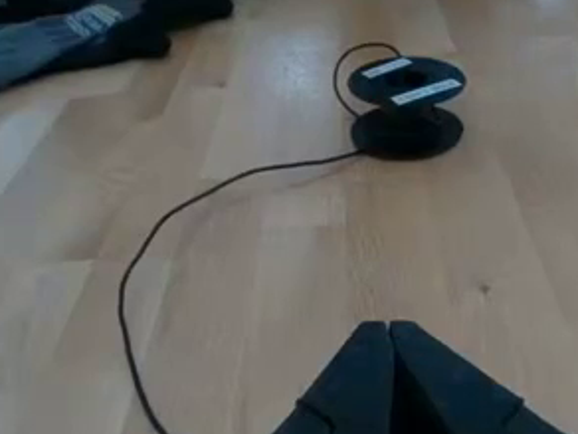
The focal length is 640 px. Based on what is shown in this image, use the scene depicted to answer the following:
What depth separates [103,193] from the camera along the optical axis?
39.0 cm

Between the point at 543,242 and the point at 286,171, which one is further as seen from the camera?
the point at 286,171

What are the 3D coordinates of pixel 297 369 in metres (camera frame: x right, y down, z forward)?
(0.004, 0.061, 0.255)

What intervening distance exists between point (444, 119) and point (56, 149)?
0.846 ft

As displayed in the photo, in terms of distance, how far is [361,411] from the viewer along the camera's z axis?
2.77 inches

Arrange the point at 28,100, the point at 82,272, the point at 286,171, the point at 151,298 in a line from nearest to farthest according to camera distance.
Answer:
the point at 151,298
the point at 82,272
the point at 286,171
the point at 28,100

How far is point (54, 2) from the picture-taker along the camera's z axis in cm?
69.8

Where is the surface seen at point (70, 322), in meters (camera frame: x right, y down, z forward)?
(-0.100, 0.049, 0.301)

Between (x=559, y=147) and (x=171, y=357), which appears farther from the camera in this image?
(x=559, y=147)

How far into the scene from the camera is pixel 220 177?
0.38 meters

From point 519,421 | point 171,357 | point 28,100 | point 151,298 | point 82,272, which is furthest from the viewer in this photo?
point 28,100

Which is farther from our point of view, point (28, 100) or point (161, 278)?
point (28, 100)

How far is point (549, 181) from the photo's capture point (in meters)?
0.33

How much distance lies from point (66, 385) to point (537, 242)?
0.22m

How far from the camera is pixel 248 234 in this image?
1.093 feet

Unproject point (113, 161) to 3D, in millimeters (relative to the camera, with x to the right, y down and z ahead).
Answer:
(-111, -35, 420)

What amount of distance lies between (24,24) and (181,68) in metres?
0.17

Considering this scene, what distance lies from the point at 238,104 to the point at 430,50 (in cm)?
15.2

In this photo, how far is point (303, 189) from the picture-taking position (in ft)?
1.18

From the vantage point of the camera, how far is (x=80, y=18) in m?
0.59

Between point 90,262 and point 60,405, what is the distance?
0.303 feet

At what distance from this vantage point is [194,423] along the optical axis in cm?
24.3

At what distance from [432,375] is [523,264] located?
0.22 m
